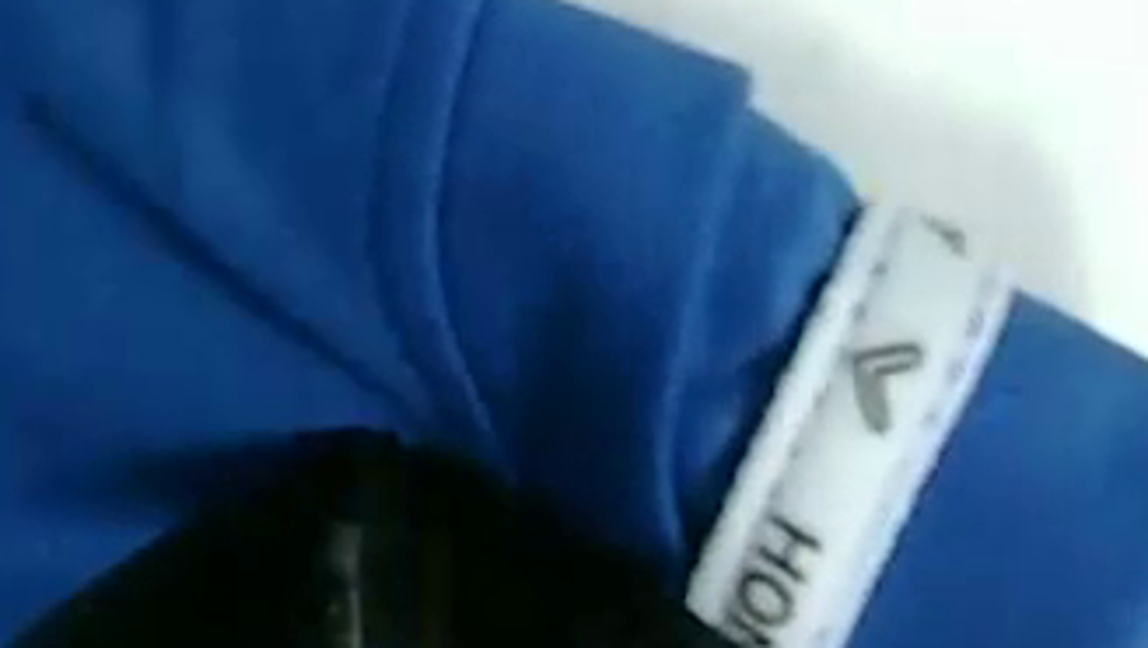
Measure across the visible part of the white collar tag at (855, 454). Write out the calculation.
Actual size ≈ 1.3 cm
Edge pixels: (767, 412), (922, 486)
Size in pixels = √((922 - 767)² + (486 - 412)²) = 172 px
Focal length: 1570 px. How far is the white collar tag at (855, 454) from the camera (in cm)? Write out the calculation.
Distance from the camera = focal length × actual size / size in pixels = 1570 × 1.3 / 172 = 11.9 cm
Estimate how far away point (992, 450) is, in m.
0.11
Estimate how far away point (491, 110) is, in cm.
10.5
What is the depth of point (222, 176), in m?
0.11
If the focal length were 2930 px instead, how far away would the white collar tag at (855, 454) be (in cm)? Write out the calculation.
Distance from the camera = focal length × actual size / size in pixels = 2930 × 1.3 / 172 = 22.1 cm
